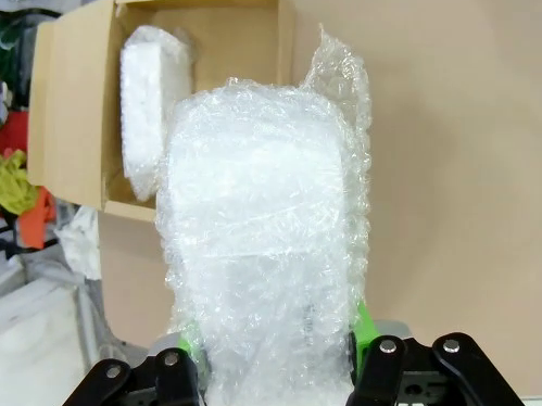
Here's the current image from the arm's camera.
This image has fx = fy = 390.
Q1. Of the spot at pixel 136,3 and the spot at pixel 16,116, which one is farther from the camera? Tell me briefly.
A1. Looks like the spot at pixel 16,116.

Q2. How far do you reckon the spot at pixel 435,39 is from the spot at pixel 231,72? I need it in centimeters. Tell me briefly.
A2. 23.3 centimeters

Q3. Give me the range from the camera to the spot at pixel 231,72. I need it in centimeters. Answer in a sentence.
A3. It's about 43.7 centimeters away.

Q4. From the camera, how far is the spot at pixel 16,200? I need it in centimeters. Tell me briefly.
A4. Close to 135.1 centimeters.

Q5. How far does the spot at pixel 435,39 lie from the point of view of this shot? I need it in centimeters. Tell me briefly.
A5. 38.1 centimeters or so.

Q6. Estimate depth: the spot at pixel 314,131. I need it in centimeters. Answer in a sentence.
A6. Its depth is about 10.1 centimeters.

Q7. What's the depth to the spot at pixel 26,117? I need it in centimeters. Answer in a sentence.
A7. The spot at pixel 26,117 sits about 133.6 centimeters away.

